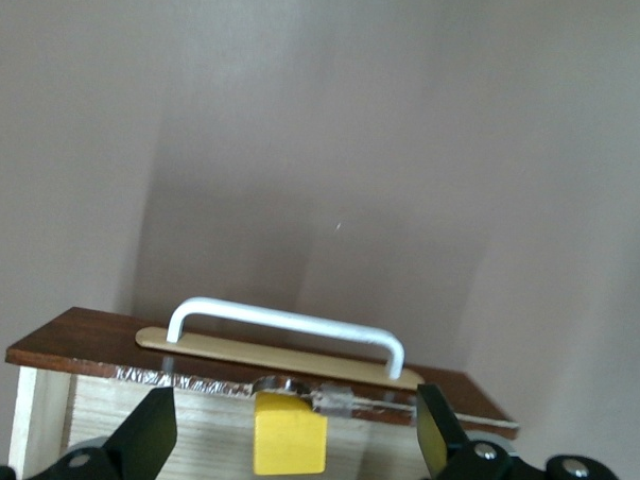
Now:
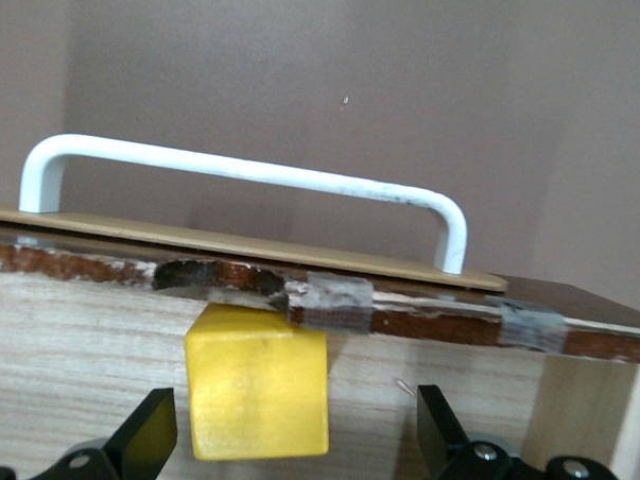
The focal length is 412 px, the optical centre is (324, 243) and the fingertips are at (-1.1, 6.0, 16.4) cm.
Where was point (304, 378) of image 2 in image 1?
[314, 432]
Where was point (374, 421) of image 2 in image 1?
[346, 450]
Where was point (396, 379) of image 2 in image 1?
[360, 426]
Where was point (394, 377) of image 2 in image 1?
[359, 422]
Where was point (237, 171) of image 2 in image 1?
[284, 322]
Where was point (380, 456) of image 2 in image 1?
[348, 470]
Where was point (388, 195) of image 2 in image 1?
[363, 339]
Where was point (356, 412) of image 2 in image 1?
[336, 444]
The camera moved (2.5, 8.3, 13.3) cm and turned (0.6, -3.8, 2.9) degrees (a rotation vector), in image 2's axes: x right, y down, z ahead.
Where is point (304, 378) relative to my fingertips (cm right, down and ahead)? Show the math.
Match in image 1: (314, 432)
Lens distortion: small
Corrected for the turn = (314, 432) rotated by (-0.6, 3.8, -2.9) degrees = (351, 437)
Parallax in y = 437 − 378 = 59 px
Pixels from centre = 437 − 243 = 194 px
Depth = (focal length × move down − pixels from centre × move ahead) / parallax = (412 × 8.3 − 194 × 13.3) / 59 = (3419.6 − 2580.2) / 59 = 839.4 / 59 = 14.2 cm
Right of the camera = (x − centre x) × depth / focal length = (304 − 324) × 14.2 / 412 = -0.7 cm
Down from the camera = (y − centre y) × depth / focal length = (378 − 243) × 14.2 / 412 = 4.7 cm
Offset = (right, down, depth) − fingertips = (-0.7, 4.7, 14.2) − (-1.1, 6.0, 16.4) = (0.4, -1.3, -2.2) cm
Between the fingers? maybe
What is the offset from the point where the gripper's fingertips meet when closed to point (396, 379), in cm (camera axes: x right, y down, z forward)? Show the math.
Match in image 1: (360, 426)
Lens distortion: small
Corrected for the turn = (360, 426) rotated by (-0.6, 3.8, -2.9) degrees = (397, 430)
Parallax in y = 430 − 379 = 51 px
Pixels from centre = 430 − 243 = 187 px
Depth = (focal length × move down − pixels from centre × move ahead) / parallax = (412 × 8.3 − 187 × 13.3) / 51 = (3419.6 − 2487.1) / 51 = 932.5 / 51 = 18.3 cm
Right of the camera = (x − centre x) × depth / focal length = (396 − 324) × 18.3 / 412 = 3.2 cm
Down from the camera = (y − centre y) × depth / focal length = (379 − 243) × 18.3 / 412 = 6.0 cm
Offset = (right, down, depth) − fingertips = (3.2, 6.0, 18.3) − (-1.1, 6.0, 16.4) = (4.3, 0.0, 1.9) cm
Between the fingers? no
